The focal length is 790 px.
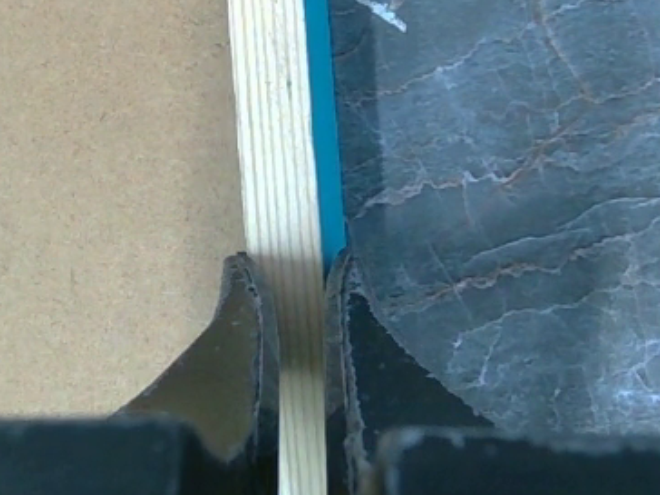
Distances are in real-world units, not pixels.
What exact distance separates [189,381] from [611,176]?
96 millimetres

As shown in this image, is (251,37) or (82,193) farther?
(82,193)

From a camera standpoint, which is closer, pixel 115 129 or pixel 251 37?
pixel 251 37

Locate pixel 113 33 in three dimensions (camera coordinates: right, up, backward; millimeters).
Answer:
(-47, 46, -165)

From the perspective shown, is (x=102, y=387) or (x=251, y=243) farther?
(x=102, y=387)

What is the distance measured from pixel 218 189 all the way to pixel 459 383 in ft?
0.20

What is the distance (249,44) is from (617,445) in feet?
0.40

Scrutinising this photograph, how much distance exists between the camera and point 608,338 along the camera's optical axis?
0.15 m

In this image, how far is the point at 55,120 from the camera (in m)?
0.17

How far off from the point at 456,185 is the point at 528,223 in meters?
0.02

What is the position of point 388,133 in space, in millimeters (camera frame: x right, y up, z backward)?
(12, 23, -158)

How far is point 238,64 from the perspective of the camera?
0.469ft

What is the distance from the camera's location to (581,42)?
148mm

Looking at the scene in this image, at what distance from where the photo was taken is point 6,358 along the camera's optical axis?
0.17 m

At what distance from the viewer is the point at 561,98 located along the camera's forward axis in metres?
0.15

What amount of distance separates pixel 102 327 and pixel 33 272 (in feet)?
0.07

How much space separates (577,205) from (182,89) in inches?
3.28

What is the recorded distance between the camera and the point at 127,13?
0.16 m

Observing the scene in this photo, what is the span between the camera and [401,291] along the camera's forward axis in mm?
160

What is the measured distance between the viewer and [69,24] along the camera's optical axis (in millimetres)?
168

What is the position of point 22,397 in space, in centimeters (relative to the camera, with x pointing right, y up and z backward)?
(-6.8, -3.3, -17.5)
